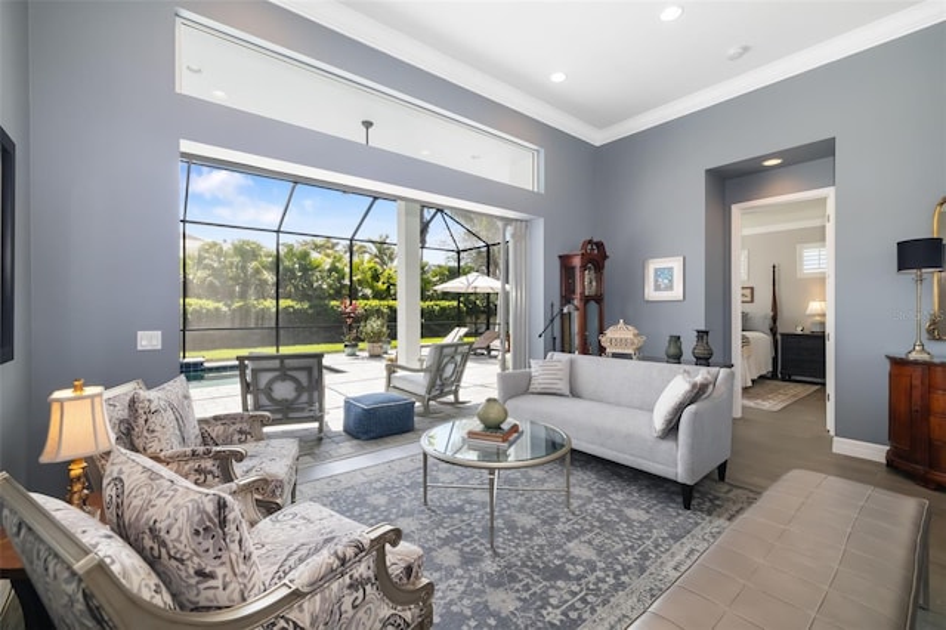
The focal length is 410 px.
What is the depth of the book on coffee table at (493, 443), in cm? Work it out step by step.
Opposite edges: (464, 439), (519, 438)
True size ~ 32.5 cm
Size in pixels = sqrt((519 - 464)**2 + (439 - 438)**2) = 55 px
Distance from the camera = focal length * true size / size in pixels = 410 * 32.5 / 55 = 242.3 cm
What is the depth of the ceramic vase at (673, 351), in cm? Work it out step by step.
Opposite edges: (673, 334), (673, 363)
True size ~ 29.4 cm
Size in pixels = 363 - 334 = 29 px
Distance from the camera = focal length * true size / size in pixels = 410 * 29.4 / 29 = 415.7 cm
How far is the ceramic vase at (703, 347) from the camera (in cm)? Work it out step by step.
Opposite edges: (704, 329), (701, 365)
True size ~ 33.8 cm
Size in pixels = sqrt((704 - 701)**2 + (365 - 329)**2) = 36 px
Distance from the camera = focal length * true size / size in pixels = 410 * 33.8 / 36 = 384.9 cm
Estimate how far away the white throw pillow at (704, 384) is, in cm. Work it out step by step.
Opposite edges: (704, 369), (701, 400)
True size ~ 20.1 cm
Size in pixels = sqrt((704 - 701)**2 + (400 - 369)**2) = 31 px
Distance from the camera = focal length * true size / size in pixels = 410 * 20.1 / 31 = 265.8 cm
